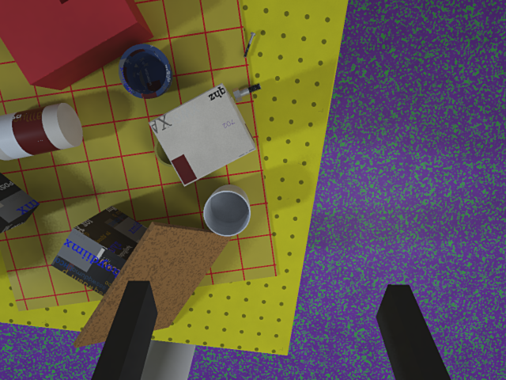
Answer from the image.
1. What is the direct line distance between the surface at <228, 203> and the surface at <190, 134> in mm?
165
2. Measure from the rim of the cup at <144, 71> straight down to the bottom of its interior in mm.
32
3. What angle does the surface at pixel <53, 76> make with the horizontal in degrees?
89
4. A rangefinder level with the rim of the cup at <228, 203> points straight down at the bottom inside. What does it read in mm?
40
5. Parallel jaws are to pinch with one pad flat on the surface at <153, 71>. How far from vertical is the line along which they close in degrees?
0
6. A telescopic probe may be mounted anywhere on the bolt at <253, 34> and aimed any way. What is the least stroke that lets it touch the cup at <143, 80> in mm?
75
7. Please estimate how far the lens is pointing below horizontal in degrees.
79
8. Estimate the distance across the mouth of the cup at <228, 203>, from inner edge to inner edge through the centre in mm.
45
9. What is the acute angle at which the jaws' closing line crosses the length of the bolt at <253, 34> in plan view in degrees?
69
